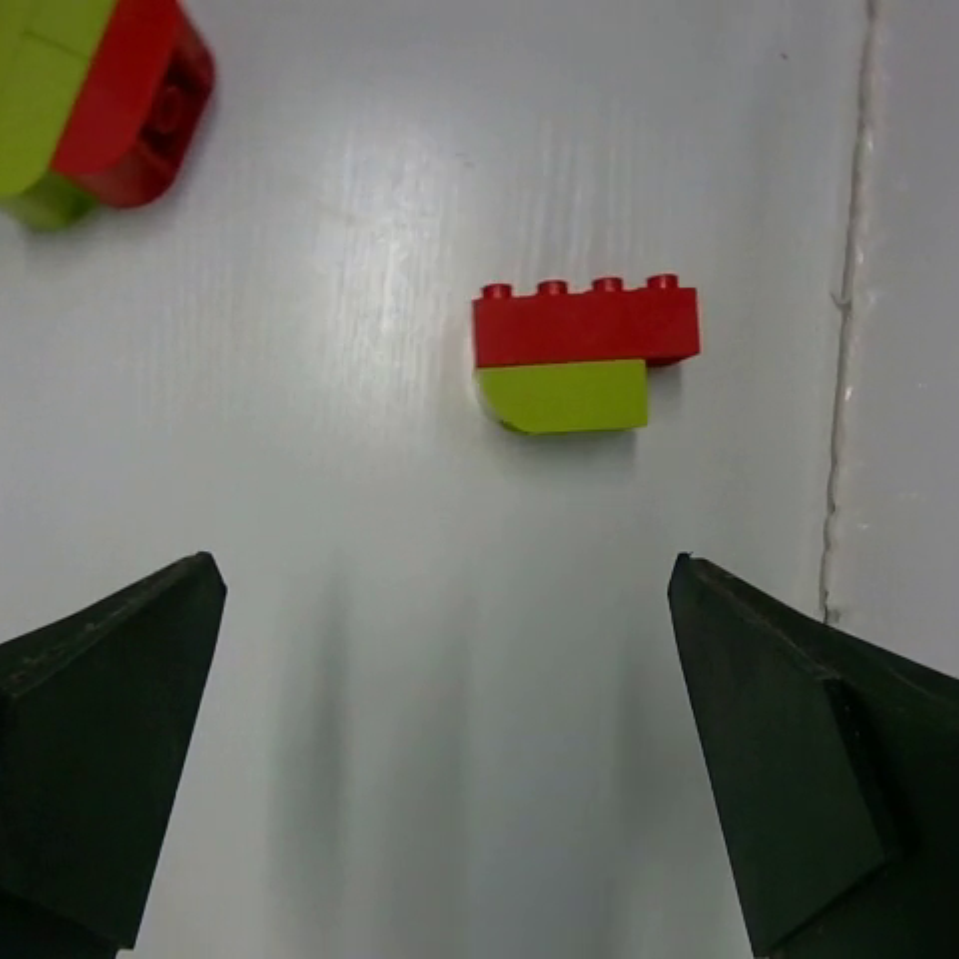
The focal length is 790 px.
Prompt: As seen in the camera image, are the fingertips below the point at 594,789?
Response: No.

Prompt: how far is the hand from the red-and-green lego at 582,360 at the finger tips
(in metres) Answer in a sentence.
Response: It's 0.092 m.

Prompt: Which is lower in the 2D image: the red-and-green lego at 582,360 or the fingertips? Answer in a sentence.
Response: The fingertips are lower in the 2D image.

